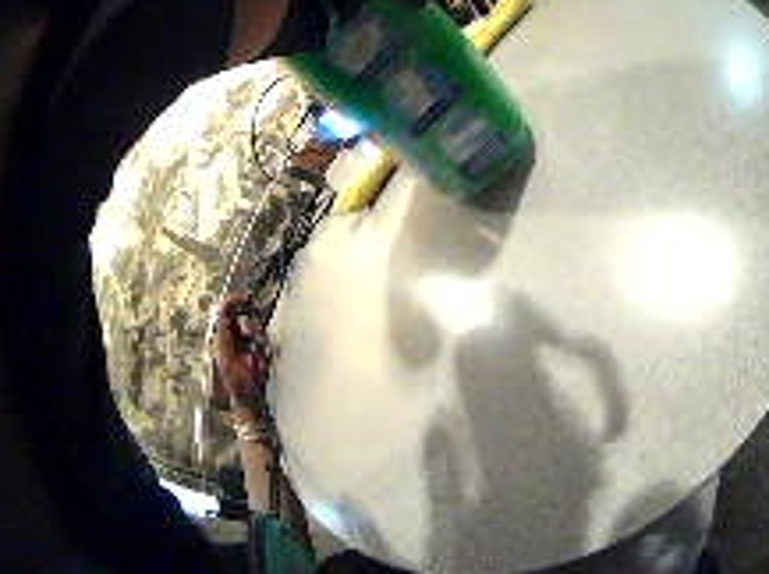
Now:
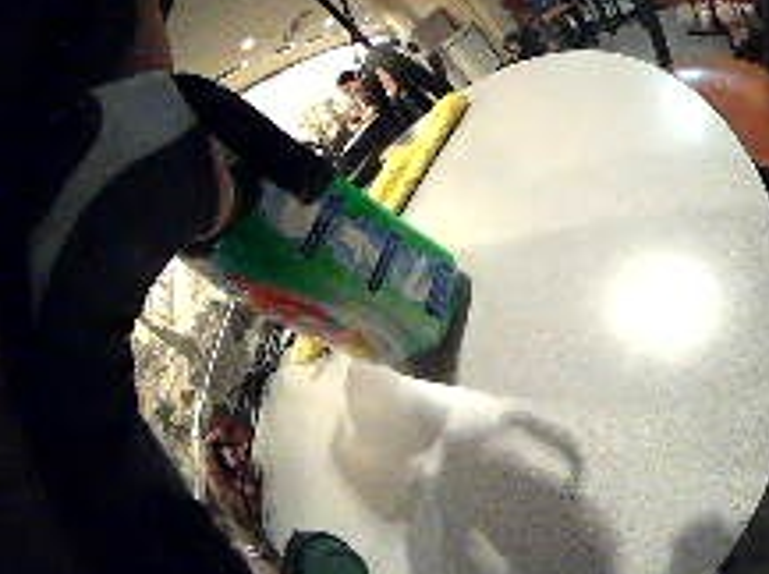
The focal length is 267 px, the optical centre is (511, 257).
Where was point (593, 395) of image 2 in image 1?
[672, 191]
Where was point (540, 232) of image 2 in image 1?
[617, 83]
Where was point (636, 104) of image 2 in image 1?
[707, 12]
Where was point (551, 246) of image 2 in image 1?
[628, 92]
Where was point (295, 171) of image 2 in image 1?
out of view
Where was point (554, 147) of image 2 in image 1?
[630, 31]
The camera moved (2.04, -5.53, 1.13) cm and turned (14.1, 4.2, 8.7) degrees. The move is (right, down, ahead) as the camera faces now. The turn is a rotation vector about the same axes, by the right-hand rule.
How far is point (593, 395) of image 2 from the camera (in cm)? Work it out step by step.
In image 1: (672, 191)
Lens distortion: too large to triangulate
Depth by eye ~ 8.1 cm
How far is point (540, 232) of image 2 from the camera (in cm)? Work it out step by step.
In image 1: (617, 83)
Lens distortion: too large to triangulate
Depth by eye ~ 13.5 cm
